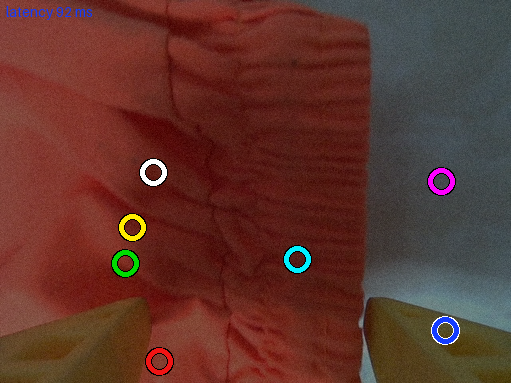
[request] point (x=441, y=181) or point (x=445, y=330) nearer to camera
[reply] Point (x=445, y=330)
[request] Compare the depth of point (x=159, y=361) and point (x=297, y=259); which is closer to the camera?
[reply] Point (x=297, y=259)
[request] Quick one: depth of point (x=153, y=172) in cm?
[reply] 9.6 cm
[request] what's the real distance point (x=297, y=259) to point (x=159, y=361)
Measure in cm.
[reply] 6.4 cm
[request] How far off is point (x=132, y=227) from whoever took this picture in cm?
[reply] 10.2 cm
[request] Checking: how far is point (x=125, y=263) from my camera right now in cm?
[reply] 10.5 cm
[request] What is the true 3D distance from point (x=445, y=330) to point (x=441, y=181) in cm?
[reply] 5.3 cm
